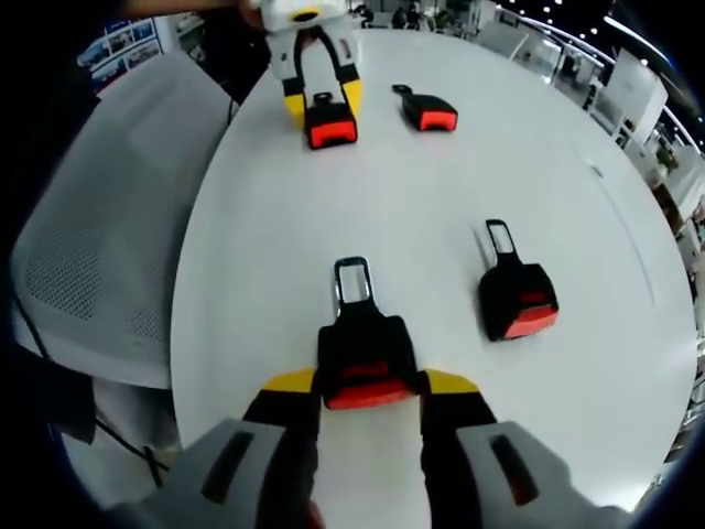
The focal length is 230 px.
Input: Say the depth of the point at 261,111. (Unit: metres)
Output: Approximately 0.269 m.
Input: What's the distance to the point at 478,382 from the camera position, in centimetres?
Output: Approximately 11.7 cm.
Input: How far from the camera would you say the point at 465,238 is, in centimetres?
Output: Approximately 16.0 cm.
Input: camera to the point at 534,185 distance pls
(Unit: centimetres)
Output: Approximately 18.8 cm.
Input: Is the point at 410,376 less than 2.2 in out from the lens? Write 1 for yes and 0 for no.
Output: 0
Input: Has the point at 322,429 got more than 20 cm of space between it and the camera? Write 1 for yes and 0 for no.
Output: 0
